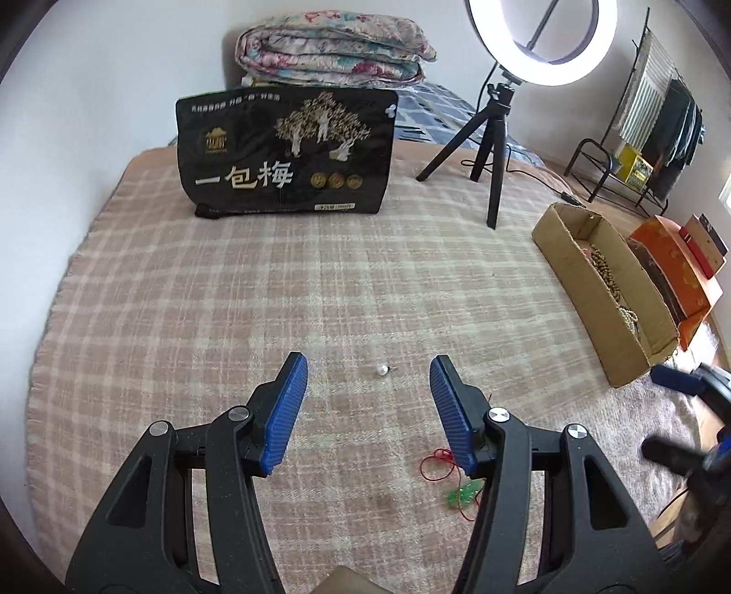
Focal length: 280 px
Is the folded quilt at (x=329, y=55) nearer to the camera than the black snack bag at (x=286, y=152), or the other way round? The black snack bag is the nearer one.
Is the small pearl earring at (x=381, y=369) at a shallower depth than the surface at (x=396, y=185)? Yes
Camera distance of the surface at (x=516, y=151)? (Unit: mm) Roughly 665mm.
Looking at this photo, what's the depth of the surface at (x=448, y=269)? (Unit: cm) About 29.1cm.
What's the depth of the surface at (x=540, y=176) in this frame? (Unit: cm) It's 53.6cm away.
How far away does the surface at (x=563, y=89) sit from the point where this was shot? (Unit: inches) Its depth is about 47.6in.
